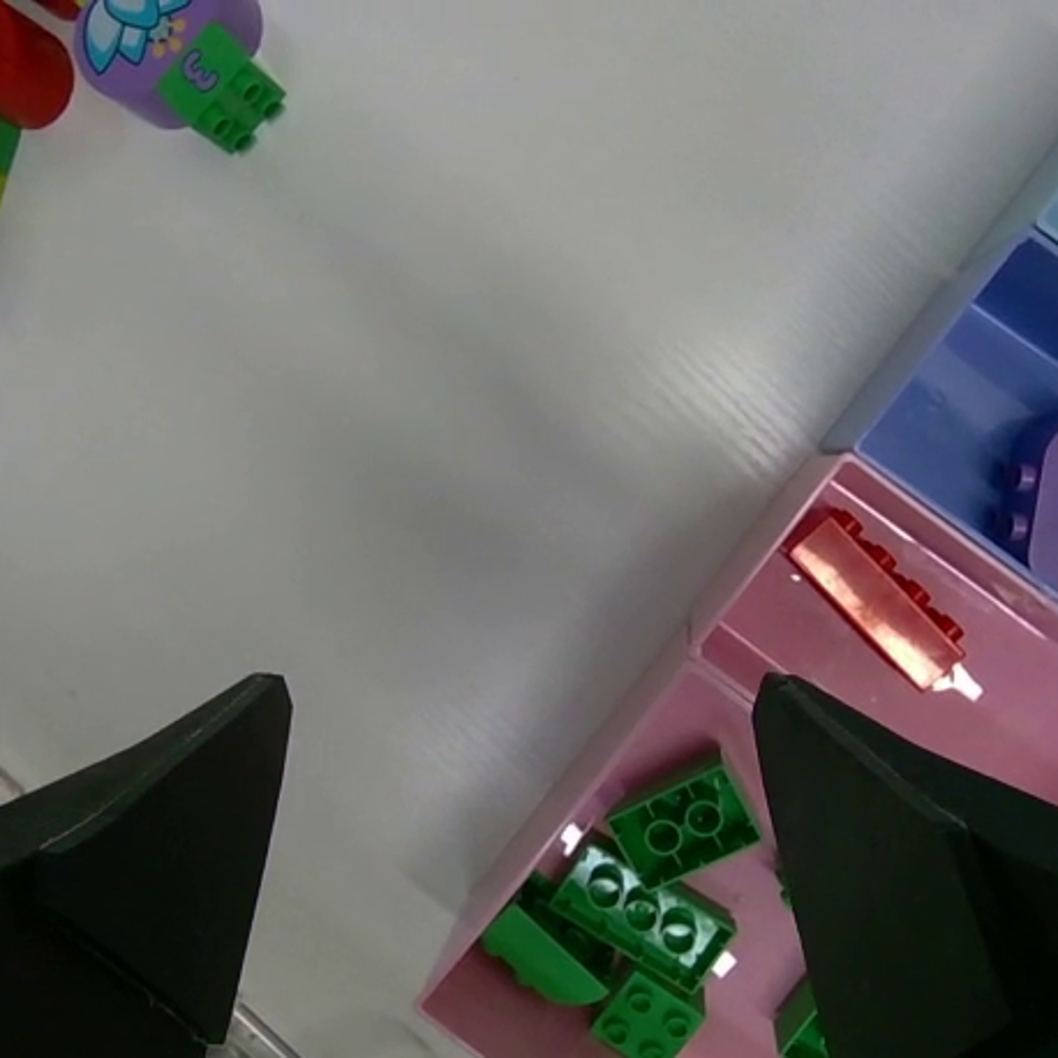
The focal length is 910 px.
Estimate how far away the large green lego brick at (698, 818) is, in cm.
32.4
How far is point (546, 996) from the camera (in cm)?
33.2
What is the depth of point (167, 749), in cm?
10.8
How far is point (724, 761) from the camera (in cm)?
32.0
